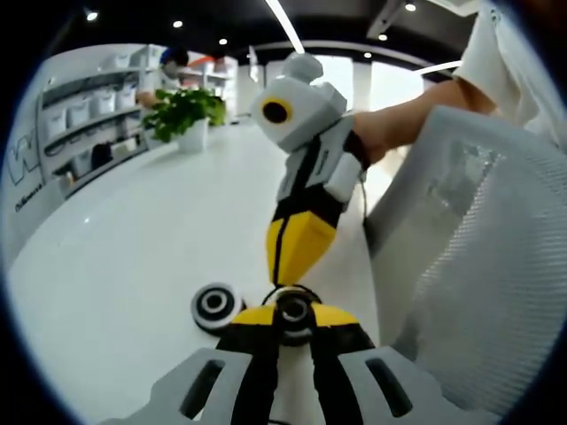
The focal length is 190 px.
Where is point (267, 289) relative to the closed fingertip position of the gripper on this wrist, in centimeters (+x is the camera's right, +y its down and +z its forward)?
(-2.2, 0.5, 4.3)

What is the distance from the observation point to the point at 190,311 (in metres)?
0.132

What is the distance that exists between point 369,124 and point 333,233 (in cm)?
14.1

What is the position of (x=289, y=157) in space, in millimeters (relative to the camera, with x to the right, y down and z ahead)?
(0, -62, 187)

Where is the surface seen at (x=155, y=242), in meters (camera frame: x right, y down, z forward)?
(-0.181, 0.034, 0.207)

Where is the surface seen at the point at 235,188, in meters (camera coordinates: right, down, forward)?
(-0.101, -0.054, 0.342)

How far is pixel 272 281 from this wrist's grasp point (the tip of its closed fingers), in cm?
2.2

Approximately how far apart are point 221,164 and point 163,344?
463mm

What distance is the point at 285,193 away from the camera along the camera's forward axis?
0.510ft

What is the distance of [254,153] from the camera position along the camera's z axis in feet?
1.858

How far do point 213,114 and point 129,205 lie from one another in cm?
52.4

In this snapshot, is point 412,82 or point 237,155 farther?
point 412,82

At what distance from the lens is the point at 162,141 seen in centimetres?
59.5

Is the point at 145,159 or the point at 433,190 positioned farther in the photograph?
the point at 145,159

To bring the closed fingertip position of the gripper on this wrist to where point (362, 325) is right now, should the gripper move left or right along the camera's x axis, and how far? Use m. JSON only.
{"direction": "right", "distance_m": 0.055}

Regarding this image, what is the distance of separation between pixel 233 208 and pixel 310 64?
220 mm

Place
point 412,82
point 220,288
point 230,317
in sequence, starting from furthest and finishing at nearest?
point 412,82, point 220,288, point 230,317

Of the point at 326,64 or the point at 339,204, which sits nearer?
the point at 339,204

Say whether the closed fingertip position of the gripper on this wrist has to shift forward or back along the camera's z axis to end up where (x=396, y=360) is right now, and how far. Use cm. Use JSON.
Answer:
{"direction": "back", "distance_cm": 7.0}

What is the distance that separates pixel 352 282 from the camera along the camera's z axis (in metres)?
0.163

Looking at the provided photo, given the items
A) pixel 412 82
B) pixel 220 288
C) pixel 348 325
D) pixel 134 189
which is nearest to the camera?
pixel 348 325

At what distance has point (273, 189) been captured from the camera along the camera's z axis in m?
0.334

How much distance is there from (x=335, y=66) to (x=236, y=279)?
532.0cm

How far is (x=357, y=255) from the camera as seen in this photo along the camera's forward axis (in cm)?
19.2

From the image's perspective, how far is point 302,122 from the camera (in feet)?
0.469

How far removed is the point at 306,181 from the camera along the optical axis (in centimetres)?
15.2

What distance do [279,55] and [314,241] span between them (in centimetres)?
556.7
